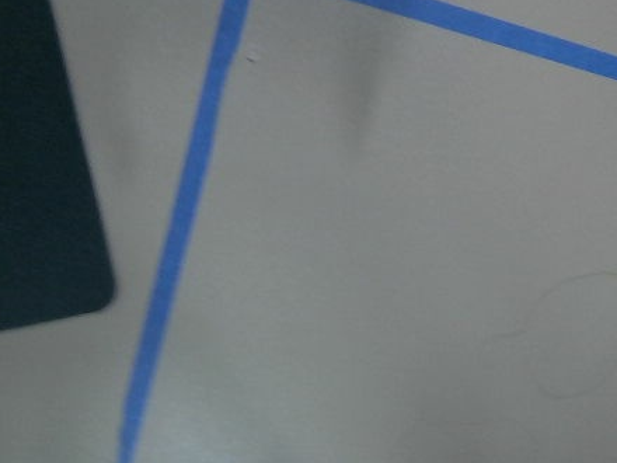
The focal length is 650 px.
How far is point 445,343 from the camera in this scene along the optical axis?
309 mm

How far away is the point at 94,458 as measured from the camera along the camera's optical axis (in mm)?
295

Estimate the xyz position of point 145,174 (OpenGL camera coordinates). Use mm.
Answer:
(-66, 23, -264)

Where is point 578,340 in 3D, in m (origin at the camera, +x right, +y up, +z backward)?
(0.134, -0.054, -0.322)

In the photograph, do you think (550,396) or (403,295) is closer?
(403,295)

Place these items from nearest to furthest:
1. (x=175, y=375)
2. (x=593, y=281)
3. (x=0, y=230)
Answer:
1. (x=0, y=230)
2. (x=175, y=375)
3. (x=593, y=281)

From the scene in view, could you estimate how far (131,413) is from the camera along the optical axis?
292mm

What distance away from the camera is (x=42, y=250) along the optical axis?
265 mm

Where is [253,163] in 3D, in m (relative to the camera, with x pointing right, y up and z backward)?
(-0.023, 0.028, -0.270)

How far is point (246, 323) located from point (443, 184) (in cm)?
10.7

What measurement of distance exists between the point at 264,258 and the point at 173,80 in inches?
3.30

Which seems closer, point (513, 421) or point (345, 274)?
point (345, 274)

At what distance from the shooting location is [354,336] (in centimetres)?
30.0

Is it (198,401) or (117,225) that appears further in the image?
(198,401)

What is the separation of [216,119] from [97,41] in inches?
2.11

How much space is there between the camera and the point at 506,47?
274 mm

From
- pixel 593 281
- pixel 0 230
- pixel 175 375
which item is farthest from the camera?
pixel 593 281

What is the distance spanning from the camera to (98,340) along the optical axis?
280mm

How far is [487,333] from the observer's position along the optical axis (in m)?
0.31

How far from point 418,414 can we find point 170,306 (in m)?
0.13

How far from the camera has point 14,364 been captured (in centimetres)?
27.7

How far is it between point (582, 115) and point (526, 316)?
0.321ft

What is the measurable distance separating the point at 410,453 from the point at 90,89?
0.741 ft
